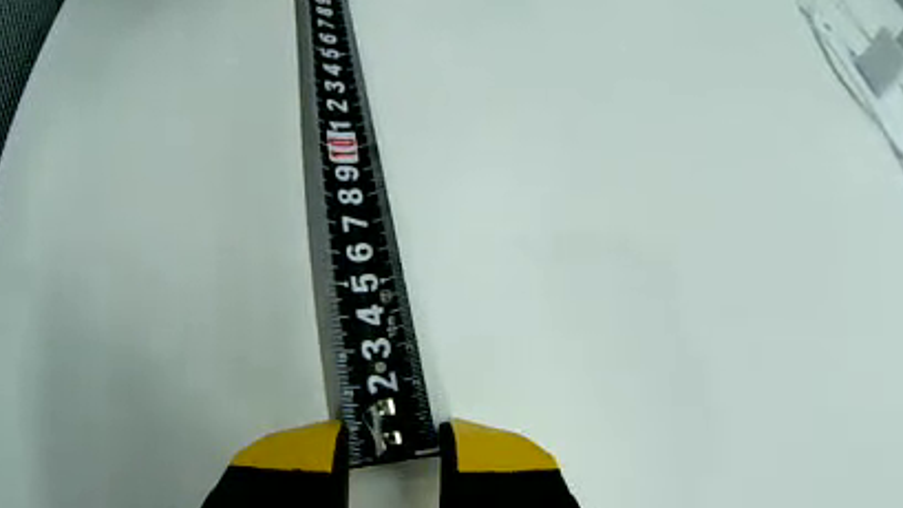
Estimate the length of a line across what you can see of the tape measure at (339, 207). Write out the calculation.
Actual span ≈ 2.6 cm
Edges: (309, 214), (385, 198)
Span in pixels = √((385 - 309)² + (214 - 198)²) = 78 px
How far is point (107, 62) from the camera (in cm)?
19.7
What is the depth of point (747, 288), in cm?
15.3
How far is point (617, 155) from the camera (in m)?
0.180
